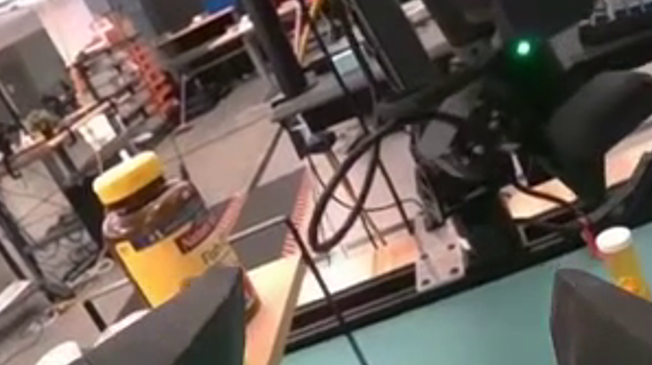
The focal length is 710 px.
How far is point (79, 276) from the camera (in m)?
3.93
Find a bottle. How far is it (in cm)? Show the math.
Location: (163, 232)
Edge pixels: (114, 253), (202, 200)
Span in pixels = √((202 - 114)² + (253 - 200)²) = 103 px
Actual span ≈ 6.9 cm
Distance from the camera = focal length × actual span / span in pixels = 710 × 6.9 / 103 = 47.6 cm
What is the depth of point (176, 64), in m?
4.76
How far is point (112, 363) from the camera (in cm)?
7.3
